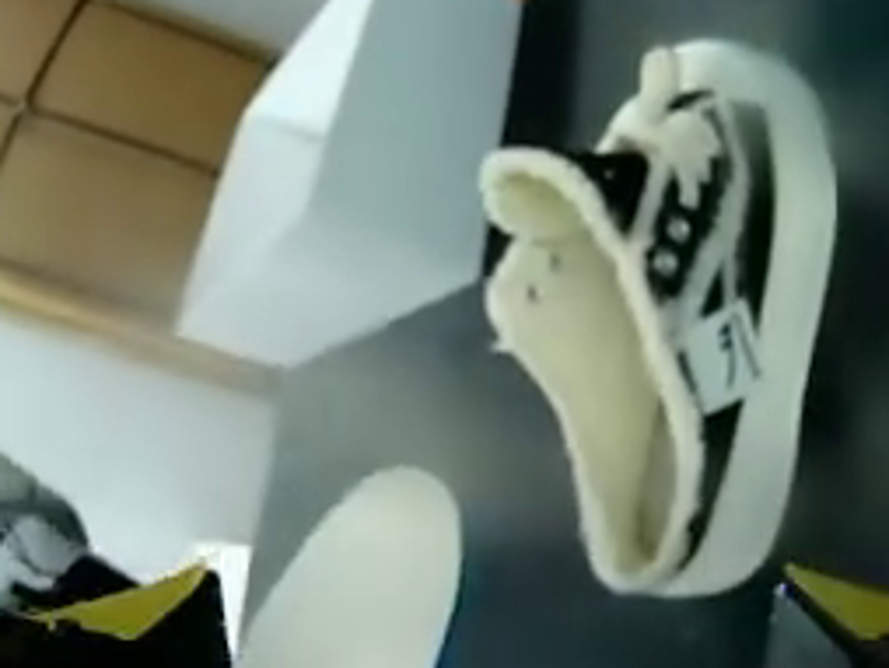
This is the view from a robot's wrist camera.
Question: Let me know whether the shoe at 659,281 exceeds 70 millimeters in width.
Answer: Yep.

